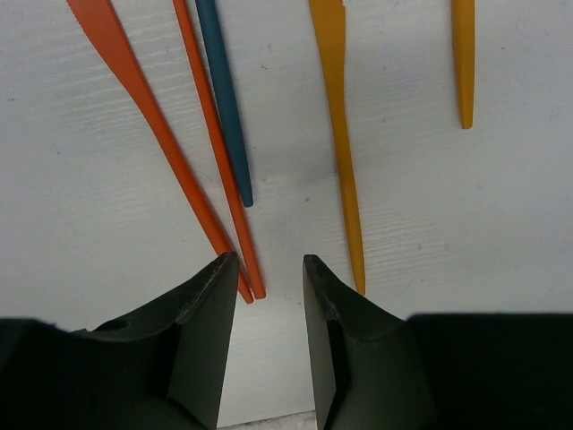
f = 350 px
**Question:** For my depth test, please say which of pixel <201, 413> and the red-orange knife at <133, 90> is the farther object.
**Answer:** the red-orange knife at <133, 90>

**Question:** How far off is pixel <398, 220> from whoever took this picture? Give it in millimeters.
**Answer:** 194 millimeters

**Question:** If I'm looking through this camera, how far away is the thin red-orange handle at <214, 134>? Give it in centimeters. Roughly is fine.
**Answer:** 16 centimeters

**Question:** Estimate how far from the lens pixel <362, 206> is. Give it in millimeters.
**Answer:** 187 millimeters

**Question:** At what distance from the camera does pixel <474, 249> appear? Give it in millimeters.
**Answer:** 210 millimeters

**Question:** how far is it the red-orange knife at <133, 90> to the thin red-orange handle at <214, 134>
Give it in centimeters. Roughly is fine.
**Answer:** 4 centimeters

